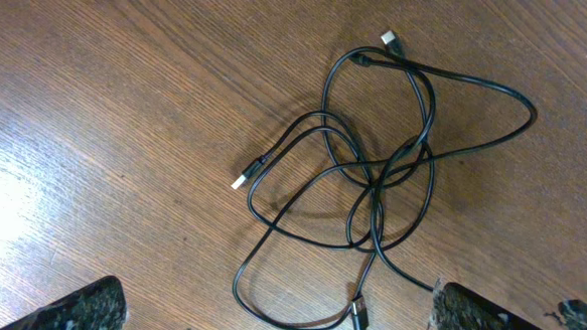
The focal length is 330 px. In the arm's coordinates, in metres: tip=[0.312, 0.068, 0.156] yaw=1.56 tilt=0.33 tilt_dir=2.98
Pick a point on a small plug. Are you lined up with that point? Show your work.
Small plug: pixel (358, 306)
Spot straight below the gripper: (276, 197)
Offset right in the picture ≈ 0.072 m
Offset up in the picture ≈ -0.094 m
Picture right, in the arm's axes = (cos(yaw), sin(yaw)) = (cos(1.56), sin(1.56)) = (0.011, 1.000)
Picture up, in the arm's axes = (-sin(yaw), cos(yaw)) = (-1.000, 0.011)
Move = offset right * picture right + offset up * picture up = 0.072 * (0.011, 1.000) + (-0.094) * (-1.000, 0.011) = (0.095, 0.071) m
Goal = tip + move = (0.312, 0.068) + (0.095, 0.071) = (0.407, 0.139) m
Distance to move = sqrt(0.095^2 + 0.071^2) = 0.119 m
Lined up (within 0.02 m)? 0.119 >= 0.02, so no
